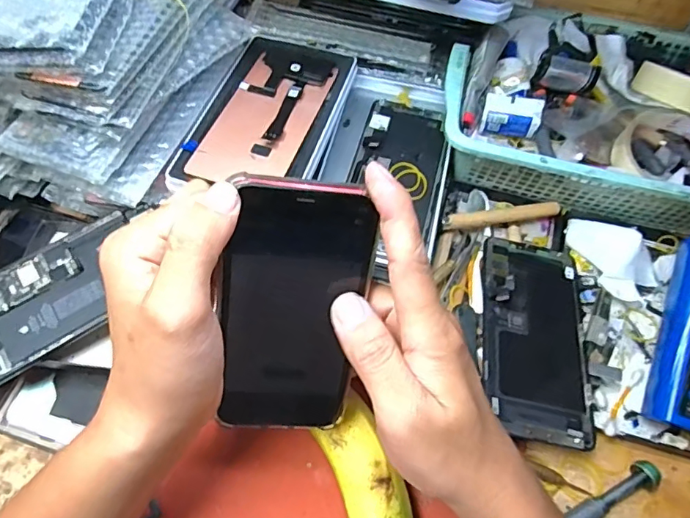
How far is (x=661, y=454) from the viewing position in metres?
0.359

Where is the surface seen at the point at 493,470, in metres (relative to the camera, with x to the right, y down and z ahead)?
(0.070, 0.100, 0.247)

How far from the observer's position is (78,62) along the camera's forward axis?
0.301m

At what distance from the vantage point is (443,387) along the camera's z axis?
0.239m

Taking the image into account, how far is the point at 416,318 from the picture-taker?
0.795 ft

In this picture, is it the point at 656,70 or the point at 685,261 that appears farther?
the point at 656,70

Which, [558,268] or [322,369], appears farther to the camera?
[558,268]

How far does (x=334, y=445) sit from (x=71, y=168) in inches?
10.15

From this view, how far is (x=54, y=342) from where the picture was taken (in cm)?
33.0

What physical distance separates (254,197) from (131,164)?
18.6 cm

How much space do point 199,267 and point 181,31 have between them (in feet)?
0.801

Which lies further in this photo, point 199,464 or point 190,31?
point 190,31

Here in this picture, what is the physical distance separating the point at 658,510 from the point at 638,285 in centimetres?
16.5

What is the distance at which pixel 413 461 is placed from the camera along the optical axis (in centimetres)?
23.3

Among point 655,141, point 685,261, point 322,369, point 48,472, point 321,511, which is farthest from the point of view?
point 655,141

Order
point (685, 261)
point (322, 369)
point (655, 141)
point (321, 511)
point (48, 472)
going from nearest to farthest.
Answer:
point (48, 472) < point (322, 369) < point (321, 511) < point (685, 261) < point (655, 141)

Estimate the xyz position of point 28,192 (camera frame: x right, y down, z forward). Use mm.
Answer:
(-260, -55, 410)

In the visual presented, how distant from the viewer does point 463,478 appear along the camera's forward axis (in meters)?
0.242

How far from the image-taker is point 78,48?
0.958 ft

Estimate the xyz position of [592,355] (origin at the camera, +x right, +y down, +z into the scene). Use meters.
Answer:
(0.176, 0.069, 0.375)

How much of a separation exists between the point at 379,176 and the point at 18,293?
0.890 ft

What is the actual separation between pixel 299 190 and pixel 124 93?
0.177 m

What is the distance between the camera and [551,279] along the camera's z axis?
40.2 cm
